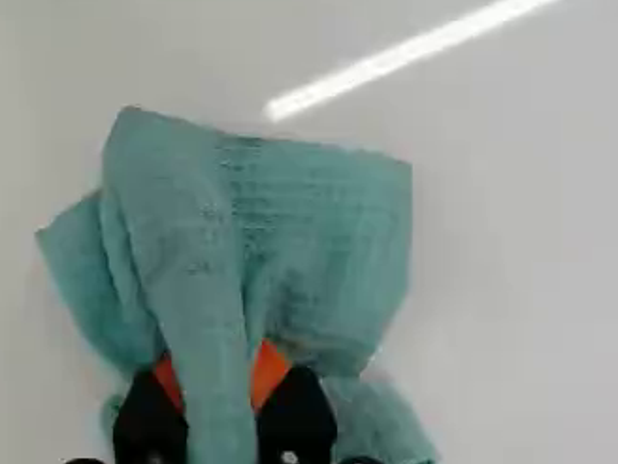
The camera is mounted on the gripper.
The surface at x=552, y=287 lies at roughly 24.4 cm from the camera.
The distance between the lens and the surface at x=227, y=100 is 23.5 cm.
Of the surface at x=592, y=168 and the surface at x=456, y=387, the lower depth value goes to the surface at x=456, y=387.
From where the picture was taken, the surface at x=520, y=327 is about 23.6 cm away.
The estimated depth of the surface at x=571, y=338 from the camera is 24.0 cm.
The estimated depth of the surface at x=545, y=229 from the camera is 25.0 cm.
